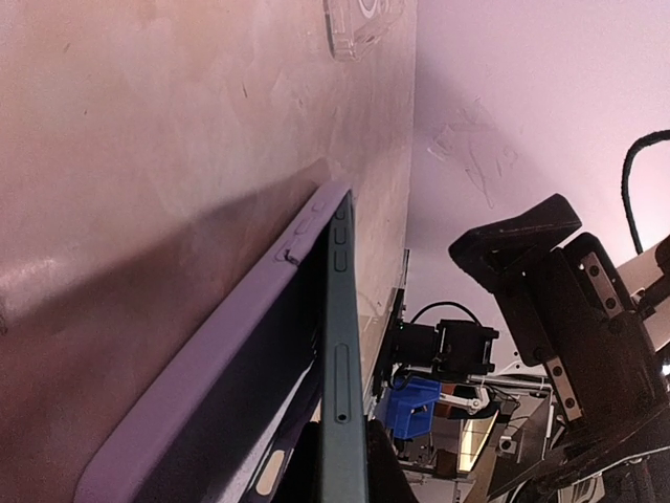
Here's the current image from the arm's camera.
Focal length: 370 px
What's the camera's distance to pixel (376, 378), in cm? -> Estimated at 46.6 centimetres.
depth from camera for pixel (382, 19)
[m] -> I'd estimate 0.223 metres.
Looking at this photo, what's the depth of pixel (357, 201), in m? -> 0.224 metres or so.
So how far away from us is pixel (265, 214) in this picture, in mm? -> It's roughly 107 millimetres from the lens.
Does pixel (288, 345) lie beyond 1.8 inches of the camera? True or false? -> True
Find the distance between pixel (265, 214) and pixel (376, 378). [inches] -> Around 16.0 inches.
